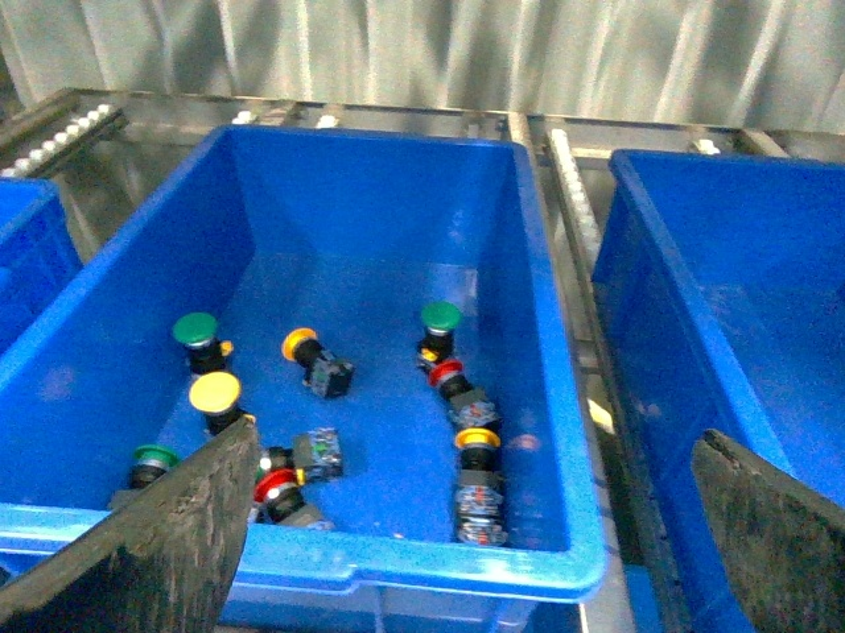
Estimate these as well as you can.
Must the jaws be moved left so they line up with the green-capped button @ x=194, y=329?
Yes

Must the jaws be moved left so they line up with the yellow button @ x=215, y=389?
Yes

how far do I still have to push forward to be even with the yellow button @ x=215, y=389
It's 28.2 centimeters.

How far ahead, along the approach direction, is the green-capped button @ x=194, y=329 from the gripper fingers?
About 34.7 centimeters.

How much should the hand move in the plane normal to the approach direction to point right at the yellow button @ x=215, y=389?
It's 18.3 centimeters left and 20.3 centimeters down.

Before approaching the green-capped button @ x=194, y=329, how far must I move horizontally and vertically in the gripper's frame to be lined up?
Move 22.0 centimeters left and 18.2 centimeters down.

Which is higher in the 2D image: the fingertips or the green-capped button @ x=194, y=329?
The green-capped button @ x=194, y=329 is higher in the 2D image.

